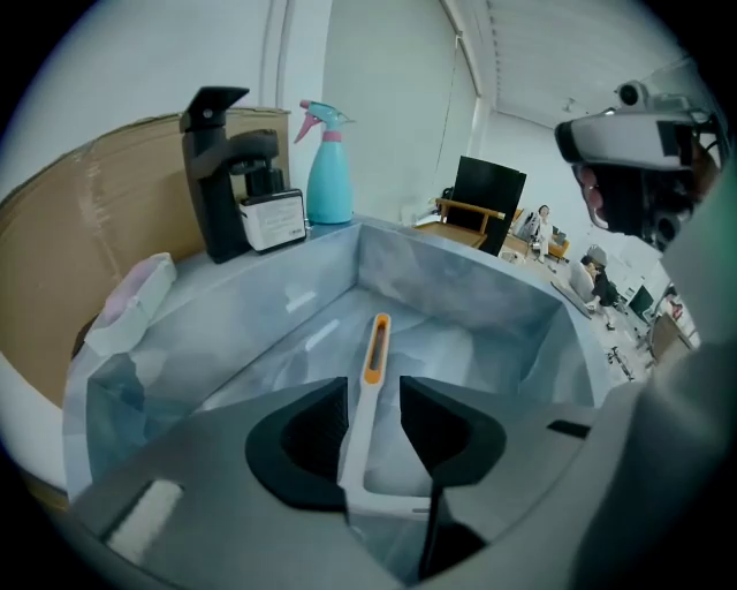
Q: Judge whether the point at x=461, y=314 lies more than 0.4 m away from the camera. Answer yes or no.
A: No
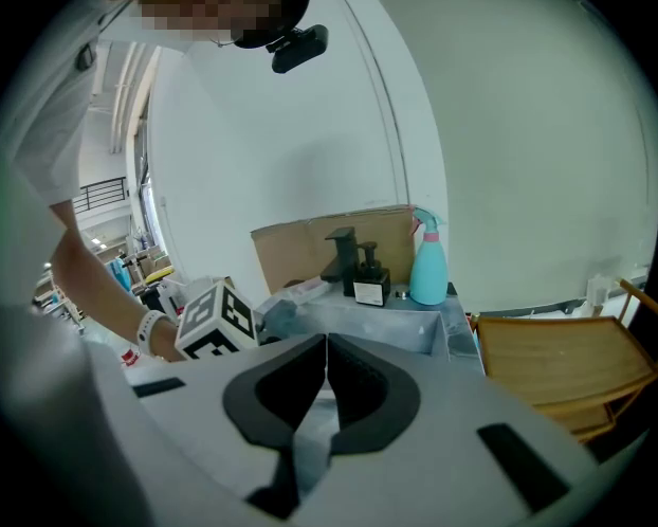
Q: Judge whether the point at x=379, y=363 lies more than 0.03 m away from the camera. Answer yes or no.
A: Yes
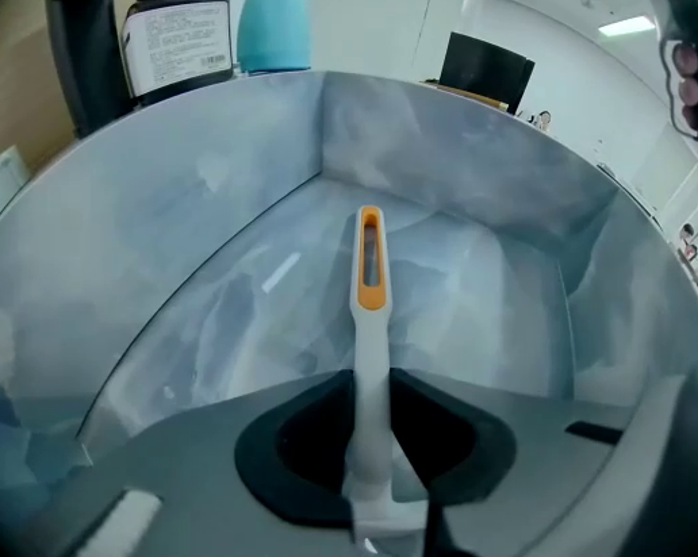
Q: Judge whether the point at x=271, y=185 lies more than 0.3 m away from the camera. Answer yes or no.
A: No
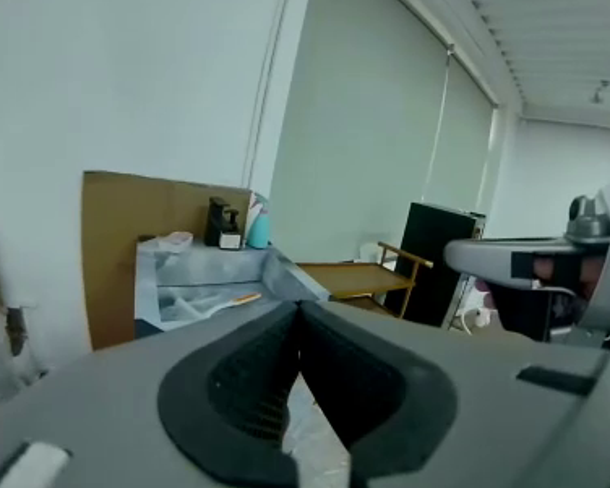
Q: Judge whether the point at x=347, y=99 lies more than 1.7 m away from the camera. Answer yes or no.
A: No
